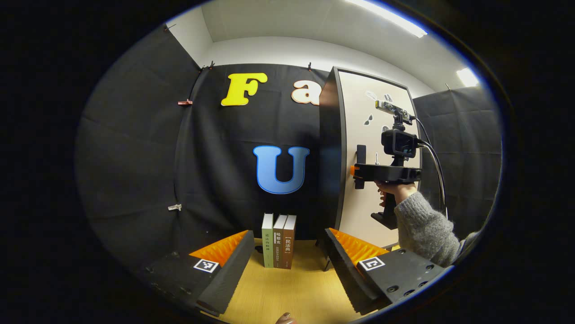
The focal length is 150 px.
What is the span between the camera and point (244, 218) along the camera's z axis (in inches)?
31.85

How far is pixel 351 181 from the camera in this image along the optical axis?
426 mm

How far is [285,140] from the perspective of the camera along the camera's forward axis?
858 millimetres

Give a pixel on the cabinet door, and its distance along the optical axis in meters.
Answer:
(359, 112), 0.427 meters

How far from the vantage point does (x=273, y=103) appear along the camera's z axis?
847 mm

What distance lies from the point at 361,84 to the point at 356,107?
0.438ft

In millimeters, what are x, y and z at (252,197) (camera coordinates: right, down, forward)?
(-204, 230, 819)

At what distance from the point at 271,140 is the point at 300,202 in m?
0.47

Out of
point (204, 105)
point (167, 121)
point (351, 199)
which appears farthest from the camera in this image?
point (204, 105)

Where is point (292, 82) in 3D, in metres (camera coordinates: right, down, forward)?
(0.044, -0.660, 0.872)

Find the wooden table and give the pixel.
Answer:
[292,292]

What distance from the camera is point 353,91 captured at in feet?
1.41

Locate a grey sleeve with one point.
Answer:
(422, 227)

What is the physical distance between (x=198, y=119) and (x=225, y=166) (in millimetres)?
384

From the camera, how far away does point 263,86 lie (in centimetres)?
83.6

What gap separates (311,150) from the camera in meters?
0.88

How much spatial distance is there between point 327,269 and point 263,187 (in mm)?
618

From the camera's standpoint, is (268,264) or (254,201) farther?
(254,201)

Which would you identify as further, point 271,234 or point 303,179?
point 303,179

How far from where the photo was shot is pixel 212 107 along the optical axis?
76.6 centimetres
